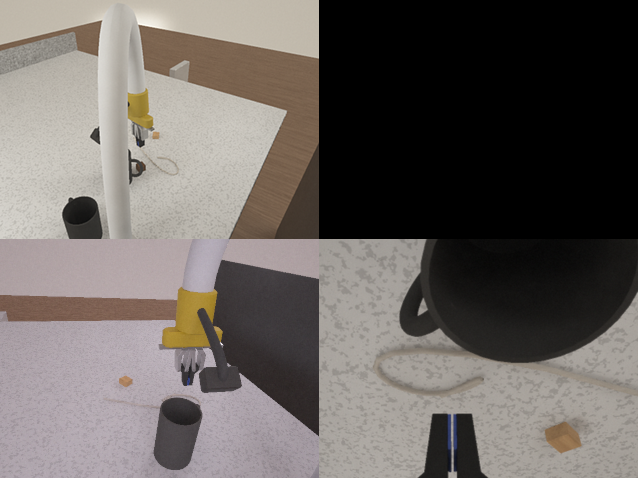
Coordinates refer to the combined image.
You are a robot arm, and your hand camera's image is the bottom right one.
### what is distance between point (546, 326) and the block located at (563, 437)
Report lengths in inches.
It comes to 8.5 in.

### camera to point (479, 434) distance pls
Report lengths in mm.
Its depth is about 358 mm.

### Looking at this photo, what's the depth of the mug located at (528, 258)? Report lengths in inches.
Roughly 7.7 in.

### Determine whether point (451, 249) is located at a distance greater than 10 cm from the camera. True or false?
true

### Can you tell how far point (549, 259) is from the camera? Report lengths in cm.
The depth is 18.0 cm.

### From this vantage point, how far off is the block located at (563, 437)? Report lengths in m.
Estimated at 0.328 m.

